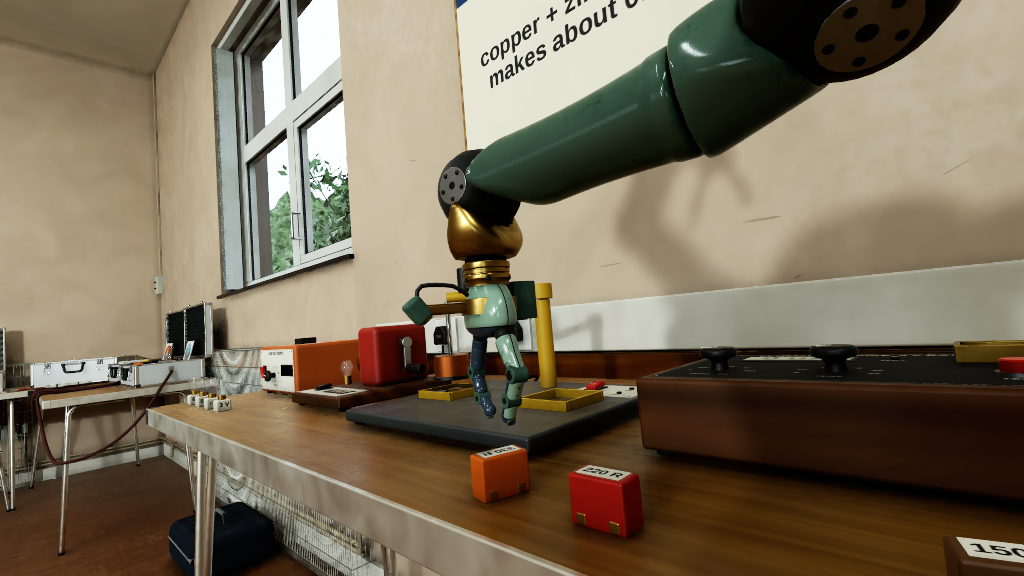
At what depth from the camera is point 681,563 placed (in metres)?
0.244

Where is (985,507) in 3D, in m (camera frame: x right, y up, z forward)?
(0.278, -0.129, 0.277)

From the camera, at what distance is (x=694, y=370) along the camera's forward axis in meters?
0.446

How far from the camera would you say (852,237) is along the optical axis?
0.691 m

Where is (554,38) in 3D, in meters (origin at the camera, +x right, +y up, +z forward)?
(0.095, 0.557, 1.055)

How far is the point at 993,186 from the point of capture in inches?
23.26

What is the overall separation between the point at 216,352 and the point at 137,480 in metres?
1.469

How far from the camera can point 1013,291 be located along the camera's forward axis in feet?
1.733

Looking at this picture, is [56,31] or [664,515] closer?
[664,515]

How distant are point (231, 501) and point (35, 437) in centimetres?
206.4

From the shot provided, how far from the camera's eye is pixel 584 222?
1018mm

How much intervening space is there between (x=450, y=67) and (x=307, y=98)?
1.284 m

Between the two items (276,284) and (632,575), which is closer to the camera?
(632,575)

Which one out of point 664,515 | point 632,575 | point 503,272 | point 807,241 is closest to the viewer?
point 632,575

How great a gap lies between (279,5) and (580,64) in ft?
7.670

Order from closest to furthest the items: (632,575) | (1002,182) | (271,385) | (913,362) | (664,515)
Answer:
(632,575), (664,515), (913,362), (1002,182), (271,385)

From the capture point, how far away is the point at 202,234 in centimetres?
313.7

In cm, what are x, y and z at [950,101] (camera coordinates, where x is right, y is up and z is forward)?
(57.3, 24.4, 61.7)

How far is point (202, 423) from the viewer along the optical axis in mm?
802

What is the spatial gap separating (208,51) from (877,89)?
3590mm

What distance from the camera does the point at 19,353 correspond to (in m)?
3.441

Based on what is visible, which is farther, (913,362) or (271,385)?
(271,385)

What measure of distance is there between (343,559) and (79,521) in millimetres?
2011
